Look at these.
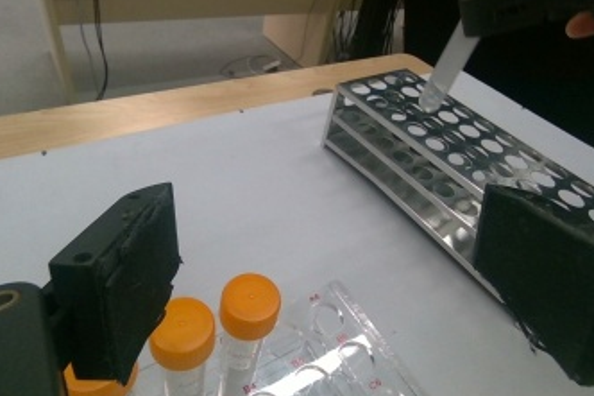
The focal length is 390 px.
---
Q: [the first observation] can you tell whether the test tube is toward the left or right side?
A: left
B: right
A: A
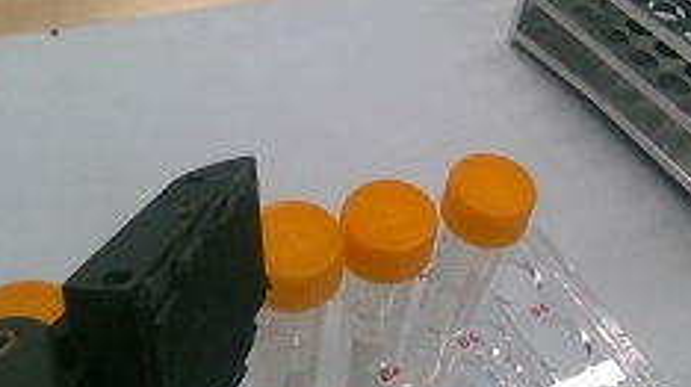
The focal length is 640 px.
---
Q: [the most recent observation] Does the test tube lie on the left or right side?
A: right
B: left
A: A
